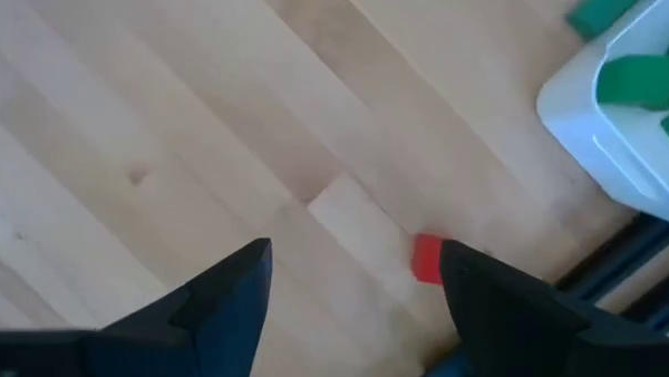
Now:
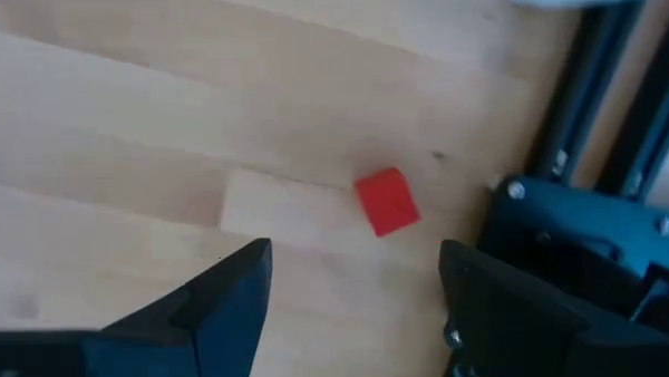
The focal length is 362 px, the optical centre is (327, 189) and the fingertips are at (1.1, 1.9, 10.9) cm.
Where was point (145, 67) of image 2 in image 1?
[333, 72]
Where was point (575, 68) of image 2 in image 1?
[613, 250]
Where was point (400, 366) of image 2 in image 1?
out of view
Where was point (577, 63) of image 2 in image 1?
[616, 246]
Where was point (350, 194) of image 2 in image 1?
[409, 239]
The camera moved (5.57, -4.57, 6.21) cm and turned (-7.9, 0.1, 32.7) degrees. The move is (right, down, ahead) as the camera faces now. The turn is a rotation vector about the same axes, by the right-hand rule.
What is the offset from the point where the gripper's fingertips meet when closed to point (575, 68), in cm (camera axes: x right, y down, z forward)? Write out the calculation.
In image 1: (613, 250)
Lens distortion: small
Corrected for the turn = (613, 250) rotated by (7.9, -0.1, -32.7) degrees = (590, 36)
Shift in y = 36 − 68 = -32 px
Pixels from centre = 36 − 189 = -153 px
Depth = (focal length × move down − pixels from centre × move ahead) / shift = (362 × (-4.57) − (-153) × 6.21) / (-32) = (-1654.34 − (-950.13)) / (-32) = -704.21 / (-32) = 22.0 cm
Right of the camera ≈ 15.3 cm
Down from the camera ≈ -7.4 cm
From the fingertips = (right, down, depth) − fingertips = (15.3, -7.4, 22.0) − (1.1, 1.9, 10.9) = (14.2, -9.3, 11.1) cm
Would closing now pinch that exact spot? no
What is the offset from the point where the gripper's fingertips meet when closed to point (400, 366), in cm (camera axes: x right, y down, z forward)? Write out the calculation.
In image 1: out of view, so can't triangulate
Depth ≈ 29.2 cm
Right of the camera = (x − centre x) × depth / focal length = (400 − 327) × 29.2 / 362 = 5.9 cm
Down from the camera = (y − centre y) × depth / focal length = (366 − 189) × 29.2 / 362 = 14.3 cm
From the fingertips = (right, down, depth) − fingertips = (5.9, 14.3, 29.2) − (1.1, 1.9, 10.9) = (4.8, 12.4, 18.3) cm
Would closing now pinch that exact spot? no
